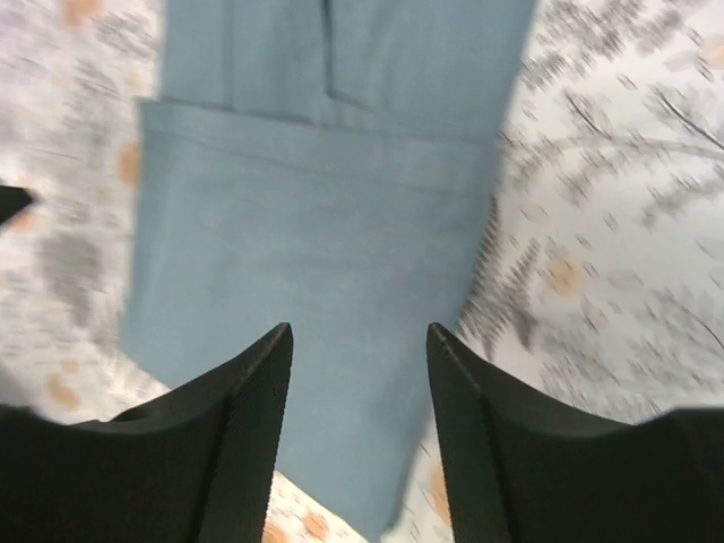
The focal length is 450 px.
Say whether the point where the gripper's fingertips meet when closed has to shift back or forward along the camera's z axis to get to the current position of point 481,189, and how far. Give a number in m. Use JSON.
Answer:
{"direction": "forward", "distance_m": 0.058}

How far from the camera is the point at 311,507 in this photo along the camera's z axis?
11.39 inches

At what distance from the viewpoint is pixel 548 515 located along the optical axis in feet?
0.191

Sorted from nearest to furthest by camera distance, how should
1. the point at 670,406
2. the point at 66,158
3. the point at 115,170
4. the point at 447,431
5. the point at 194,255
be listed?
the point at 447,431
the point at 670,406
the point at 194,255
the point at 115,170
the point at 66,158

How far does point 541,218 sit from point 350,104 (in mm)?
121

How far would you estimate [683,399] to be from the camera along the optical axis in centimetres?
16.9

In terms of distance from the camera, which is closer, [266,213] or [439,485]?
[439,485]

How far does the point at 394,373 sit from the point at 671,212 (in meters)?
0.148

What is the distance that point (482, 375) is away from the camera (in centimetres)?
9.8

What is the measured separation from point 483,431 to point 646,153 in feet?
0.479

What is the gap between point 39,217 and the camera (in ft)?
1.651

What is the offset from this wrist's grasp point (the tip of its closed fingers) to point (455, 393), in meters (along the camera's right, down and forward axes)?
(0.023, 0.008, -0.046)

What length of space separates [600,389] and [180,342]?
11.85 inches

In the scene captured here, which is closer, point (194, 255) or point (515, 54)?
point (515, 54)

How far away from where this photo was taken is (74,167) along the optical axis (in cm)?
44.1

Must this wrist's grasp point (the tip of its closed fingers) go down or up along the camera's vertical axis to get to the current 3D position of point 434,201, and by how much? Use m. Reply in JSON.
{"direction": "up", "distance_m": 0.056}

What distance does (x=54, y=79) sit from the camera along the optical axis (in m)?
0.450

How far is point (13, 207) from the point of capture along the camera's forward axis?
0.323m

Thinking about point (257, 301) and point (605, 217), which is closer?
point (605, 217)

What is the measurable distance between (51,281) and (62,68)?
227 millimetres

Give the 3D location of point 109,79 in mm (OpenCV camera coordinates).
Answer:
(-224, -174, 389)

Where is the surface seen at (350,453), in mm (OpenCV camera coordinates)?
(-7, 106, 266)

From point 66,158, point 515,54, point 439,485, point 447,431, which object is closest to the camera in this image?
point 447,431

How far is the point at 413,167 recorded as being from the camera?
226mm

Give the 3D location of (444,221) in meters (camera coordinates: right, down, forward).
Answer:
(0.040, -0.027, 0.219)

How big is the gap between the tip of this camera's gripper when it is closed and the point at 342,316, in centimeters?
11.2

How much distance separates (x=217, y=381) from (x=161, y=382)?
327mm
